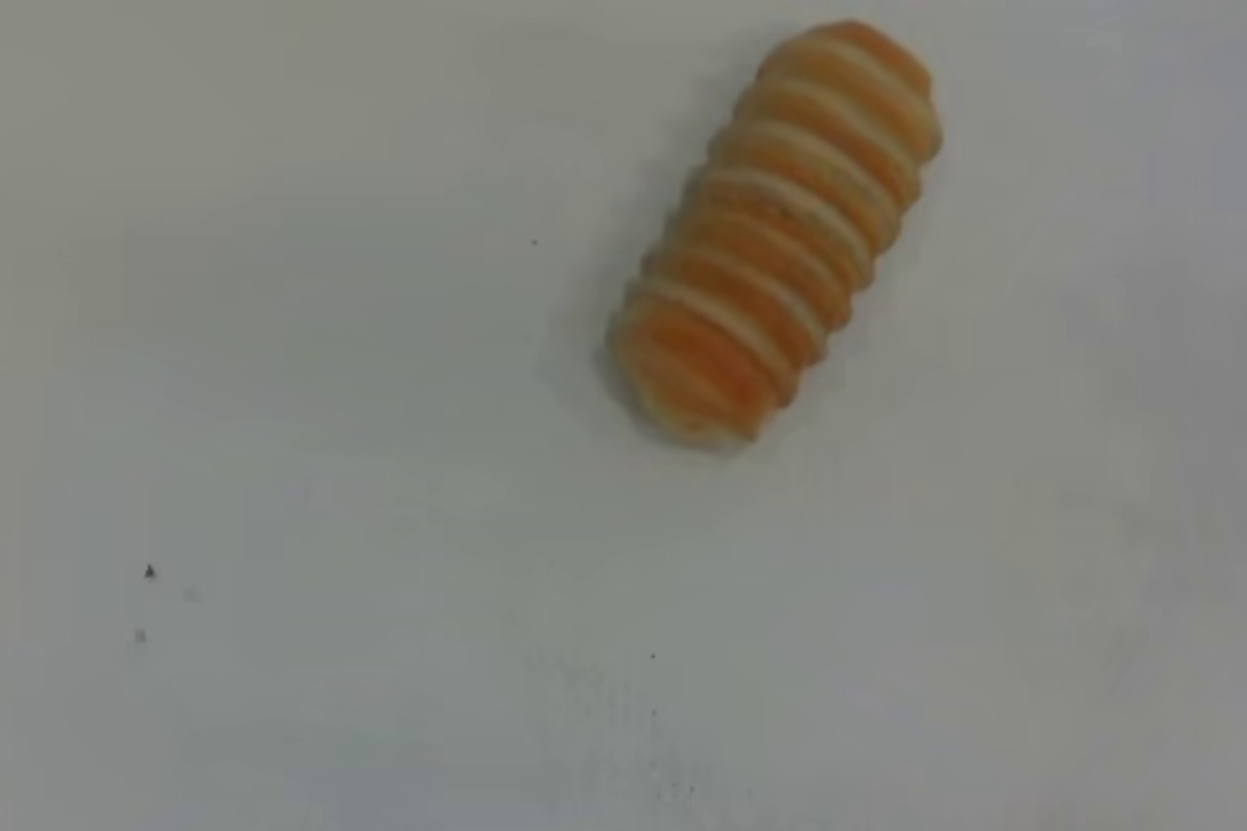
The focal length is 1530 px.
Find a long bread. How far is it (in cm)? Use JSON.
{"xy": [776, 232], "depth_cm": 47.0}
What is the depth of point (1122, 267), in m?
0.52
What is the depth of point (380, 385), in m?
0.49
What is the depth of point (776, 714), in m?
0.47
